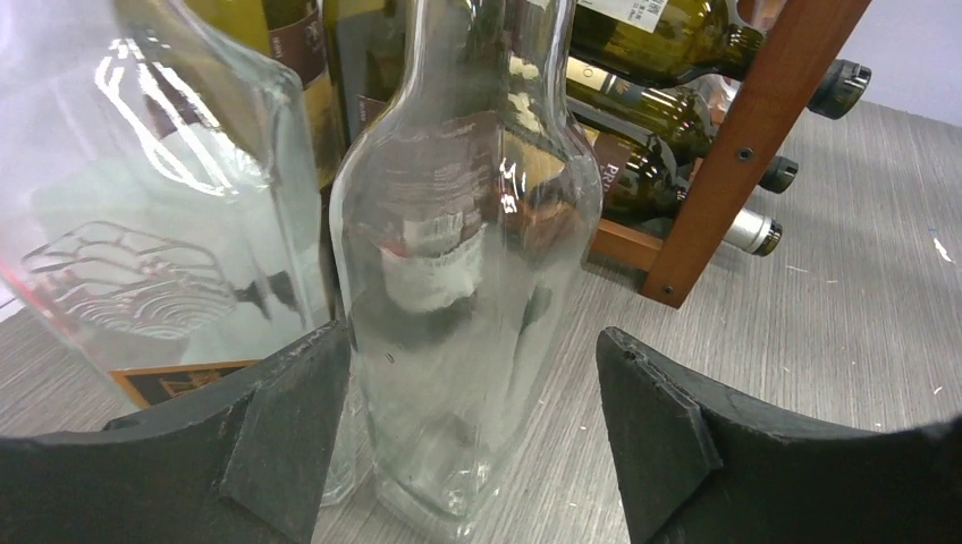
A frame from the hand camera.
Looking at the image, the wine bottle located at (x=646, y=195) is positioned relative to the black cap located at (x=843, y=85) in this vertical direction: down.
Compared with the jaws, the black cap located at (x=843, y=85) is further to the right in the image.
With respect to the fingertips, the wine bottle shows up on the right side of the frame.
